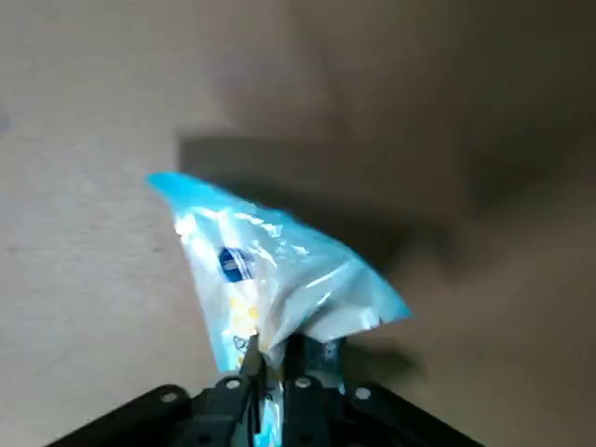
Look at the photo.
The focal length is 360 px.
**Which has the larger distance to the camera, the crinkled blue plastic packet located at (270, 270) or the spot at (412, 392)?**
spot at (412, 392)

